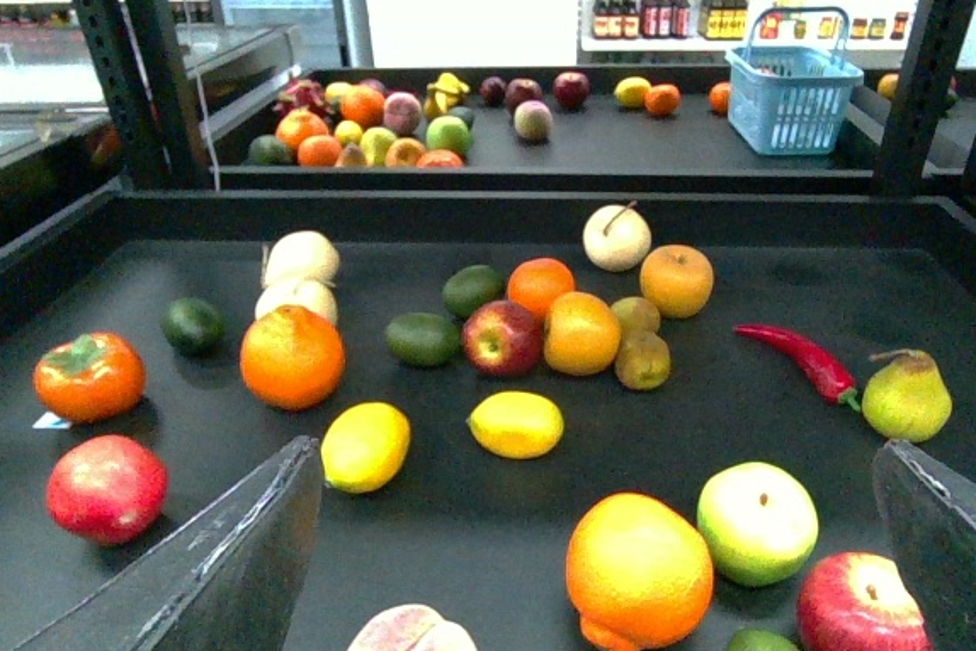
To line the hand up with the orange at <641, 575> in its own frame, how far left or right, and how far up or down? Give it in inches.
It's 2.3 inches to the right and 11.6 inches down in the gripper's frame.
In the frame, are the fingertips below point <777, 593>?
No.
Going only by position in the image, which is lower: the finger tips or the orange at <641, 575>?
In the image, the orange at <641, 575> appears lower than the finger tips.
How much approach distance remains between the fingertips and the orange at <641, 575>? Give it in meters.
I'd say 0.215 meters.
